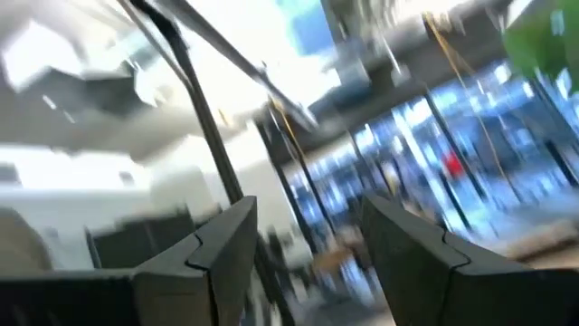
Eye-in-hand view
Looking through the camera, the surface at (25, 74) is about 194 cm away.
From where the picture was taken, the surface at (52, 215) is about 283 cm away.
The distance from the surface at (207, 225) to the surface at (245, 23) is 272 cm.
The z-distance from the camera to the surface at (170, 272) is 6 cm.
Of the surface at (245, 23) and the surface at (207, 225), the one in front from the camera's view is the surface at (207, 225).
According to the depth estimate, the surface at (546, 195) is 397 cm from the camera.
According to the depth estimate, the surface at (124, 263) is 276 cm from the camera.
